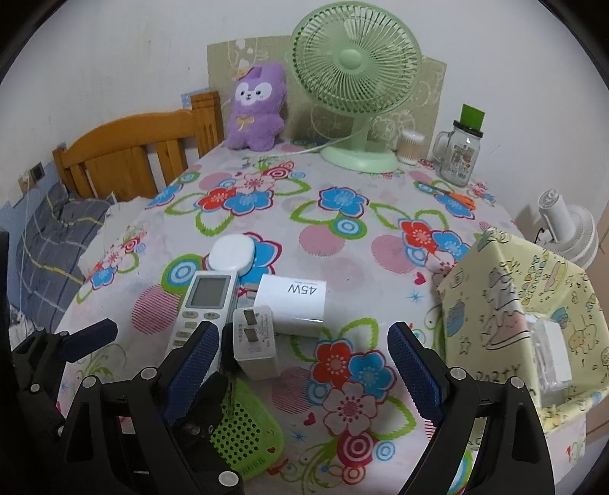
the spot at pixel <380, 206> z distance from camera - 328 mm.
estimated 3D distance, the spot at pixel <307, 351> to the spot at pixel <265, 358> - 56 mm.
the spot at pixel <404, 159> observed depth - 467 mm.
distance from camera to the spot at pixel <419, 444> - 118 mm.
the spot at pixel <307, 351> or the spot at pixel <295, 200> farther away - The spot at pixel <295, 200>.
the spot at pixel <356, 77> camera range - 262 mm.
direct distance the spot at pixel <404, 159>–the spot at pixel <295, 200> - 317 mm.
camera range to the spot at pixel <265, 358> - 130 mm.
